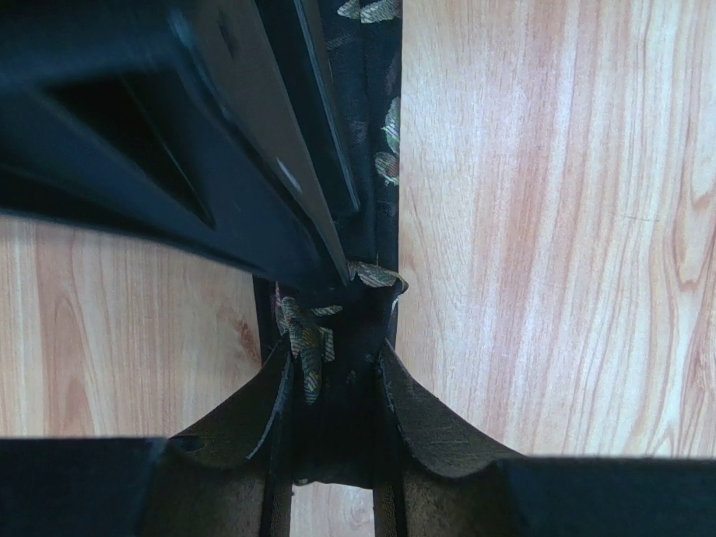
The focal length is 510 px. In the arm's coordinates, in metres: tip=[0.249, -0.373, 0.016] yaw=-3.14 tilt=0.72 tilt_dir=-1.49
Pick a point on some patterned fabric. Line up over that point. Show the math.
Patterned fabric: at (308, 344)
Spot straight below the gripper: (337, 349)
Offset right in the image ≈ -0.007 m
Offset up in the image ≈ 0.005 m
Image right, in the arm's axes = (cos(yaw), sin(yaw)) = (cos(-3.14), sin(-3.14)) = (-1.000, -0.002)
Image up, in the arm's axes = (-sin(yaw), cos(yaw)) = (0.002, -1.000)
Move = offset right × image right + offset up × image up = -0.007 × (-1.000, -0.002) + 0.005 × (0.002, -1.000) = (0.007, -0.005) m
Goal = tip + move = (0.249, -0.373) + (0.007, -0.005) = (0.256, -0.378) m
Length of the move = √(0.007² + (-0.005)²) = 0.009 m
Already lined up (within 0.02 m)? 0.009 < 0.02, so yes
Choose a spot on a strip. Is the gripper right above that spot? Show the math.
Strip: at (374, 105)
Spot straight below the gripper: (337, 349)
Offset right in the image ≈ 0.009 m
Offset up in the image ≈ 0.070 m
Image right, in the arm's axes = (cos(yaw), sin(yaw)) = (cos(-3.14), sin(-3.14)) = (-1.000, -0.002)
Image up, in the arm's axes = (-sin(yaw), cos(yaw)) = (0.002, -1.000)
Move = offset right × image right + offset up × image up = 0.009 × (-1.000, -0.002) + 0.070 × (0.002, -1.000) = (-0.009, -0.070) m
Goal = tip + move = (0.249, -0.373) + (-0.009, -0.070) = (0.240, -0.443) m
Length of the move = √((-0.009)² + (-0.070)²) = 0.071 m
Lined up (within 0.02 m)? 0.071 ≥ 0.02, so no
